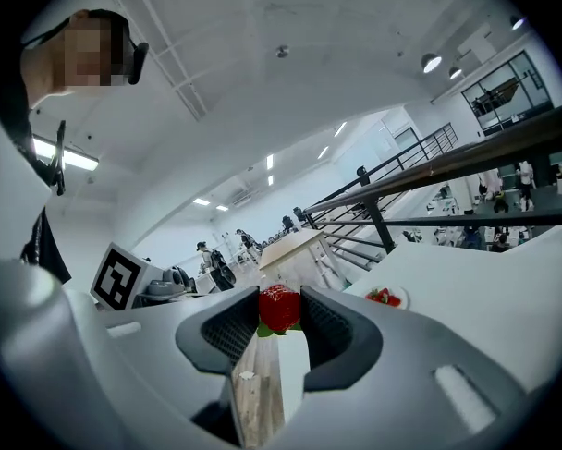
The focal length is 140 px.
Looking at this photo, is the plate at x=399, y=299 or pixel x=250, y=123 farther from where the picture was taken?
Pixel x=250, y=123
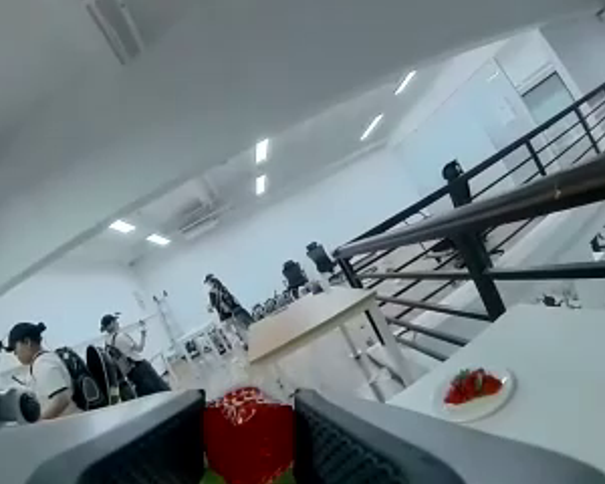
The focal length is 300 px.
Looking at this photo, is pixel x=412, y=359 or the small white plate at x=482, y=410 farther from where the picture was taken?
Pixel x=412, y=359
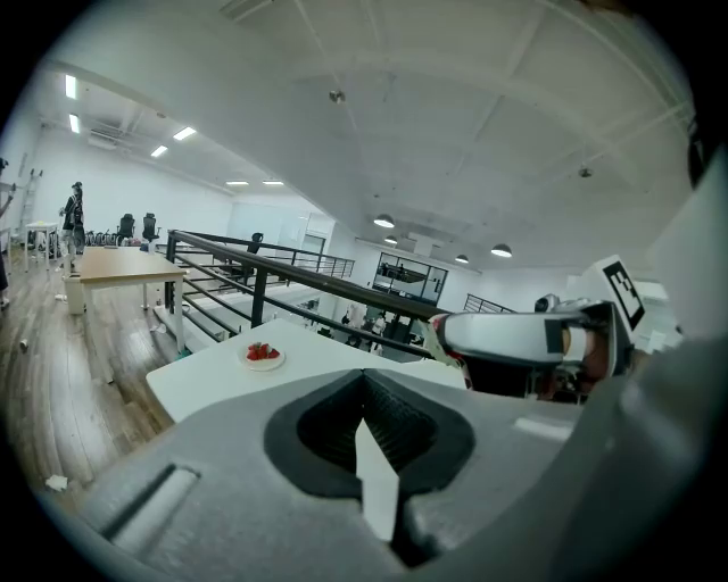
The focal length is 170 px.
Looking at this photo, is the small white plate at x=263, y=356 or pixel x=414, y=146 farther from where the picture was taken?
Pixel x=414, y=146
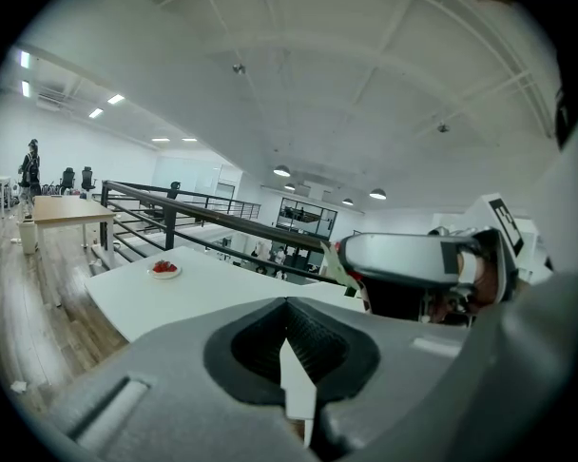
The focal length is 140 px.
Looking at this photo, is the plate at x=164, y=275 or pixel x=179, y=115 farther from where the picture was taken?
Pixel x=179, y=115
